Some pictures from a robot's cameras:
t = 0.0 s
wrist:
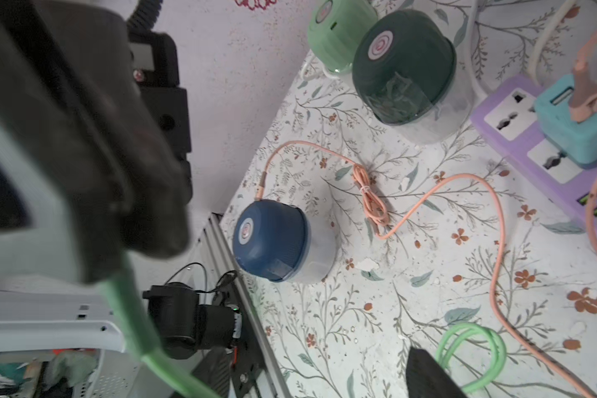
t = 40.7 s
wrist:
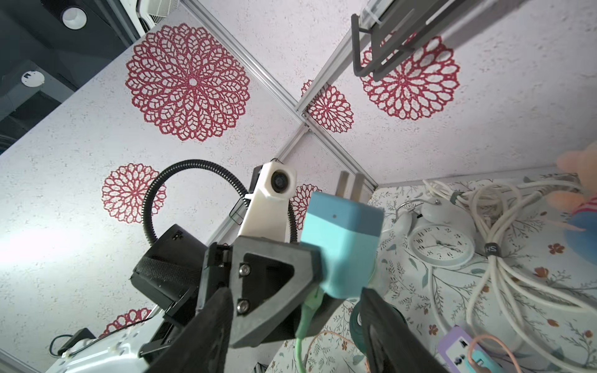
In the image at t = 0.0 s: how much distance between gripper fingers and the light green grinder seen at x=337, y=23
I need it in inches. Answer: 13.5 inches
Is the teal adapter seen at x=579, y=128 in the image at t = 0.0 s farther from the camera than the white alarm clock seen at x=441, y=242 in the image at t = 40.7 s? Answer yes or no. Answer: no
